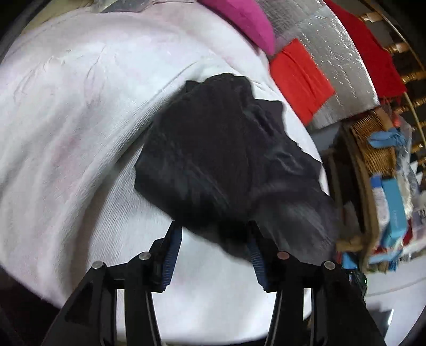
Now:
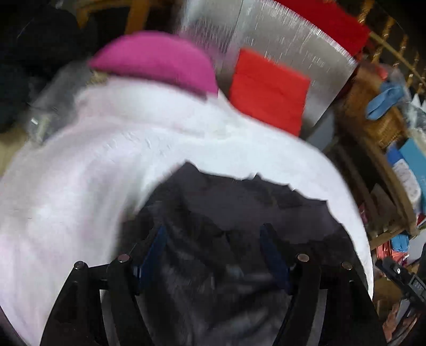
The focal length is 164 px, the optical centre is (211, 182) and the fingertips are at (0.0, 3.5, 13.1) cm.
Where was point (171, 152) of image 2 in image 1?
[223, 70]
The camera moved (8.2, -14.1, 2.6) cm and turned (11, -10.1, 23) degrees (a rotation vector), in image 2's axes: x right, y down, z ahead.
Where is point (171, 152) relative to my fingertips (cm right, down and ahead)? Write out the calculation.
In image 1: (223, 70)
Lens distortion: too large to triangulate
Depth ≈ 35.4 cm
Right of the camera ≈ -8.9 cm
Down from the camera ≈ -6.8 cm
From the fingertips = (right, down, depth) - fingertips = (-8.9, -6.8, 35.4) - (0.0, 3.5, 13.1) = (-8.9, -10.3, 22.3) cm
Would closing now pinch that exact spot? no
